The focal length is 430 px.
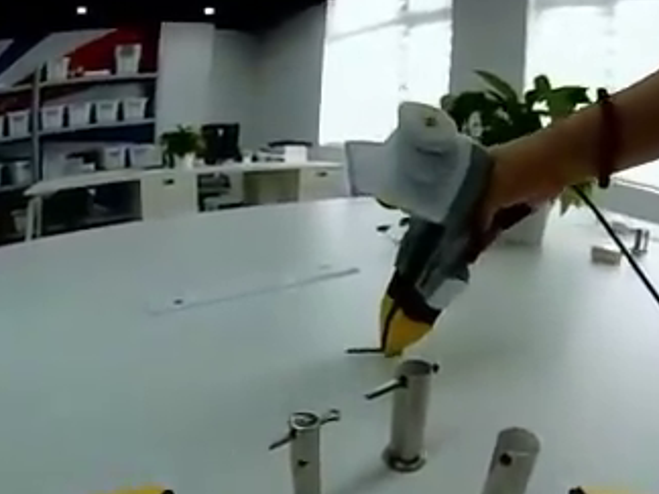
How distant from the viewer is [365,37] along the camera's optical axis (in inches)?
156.37

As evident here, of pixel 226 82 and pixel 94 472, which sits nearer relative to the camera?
pixel 94 472

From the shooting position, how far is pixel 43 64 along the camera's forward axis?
157.61 inches

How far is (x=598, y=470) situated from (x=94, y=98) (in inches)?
220.53

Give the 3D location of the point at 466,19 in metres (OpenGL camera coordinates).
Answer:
(0.987, 1.765, -2.838)

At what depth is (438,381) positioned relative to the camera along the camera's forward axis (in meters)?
0.325

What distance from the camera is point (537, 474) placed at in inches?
8.41

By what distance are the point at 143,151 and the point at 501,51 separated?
12.959ft

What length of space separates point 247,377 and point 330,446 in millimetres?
105

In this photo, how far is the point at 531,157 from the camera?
0.882 feet

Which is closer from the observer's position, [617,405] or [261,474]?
[261,474]

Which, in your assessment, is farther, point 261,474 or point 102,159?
point 102,159

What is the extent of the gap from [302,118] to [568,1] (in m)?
3.340

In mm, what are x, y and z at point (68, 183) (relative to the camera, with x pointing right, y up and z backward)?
(-2073, 565, -2964)

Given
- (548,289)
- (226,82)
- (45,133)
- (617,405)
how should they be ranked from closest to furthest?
(617,405) < (548,289) < (45,133) < (226,82)

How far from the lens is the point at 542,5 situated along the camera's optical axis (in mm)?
2347

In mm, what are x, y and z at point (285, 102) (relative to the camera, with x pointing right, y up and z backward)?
(-564, 1836, -5246)

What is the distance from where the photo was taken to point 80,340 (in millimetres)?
375

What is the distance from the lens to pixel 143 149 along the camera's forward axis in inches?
185.39

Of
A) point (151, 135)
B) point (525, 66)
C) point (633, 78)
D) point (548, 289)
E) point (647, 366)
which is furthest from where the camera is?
point (151, 135)

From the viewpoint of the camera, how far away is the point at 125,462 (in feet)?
0.719

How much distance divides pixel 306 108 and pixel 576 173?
491.4cm

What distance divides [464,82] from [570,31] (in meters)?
0.915
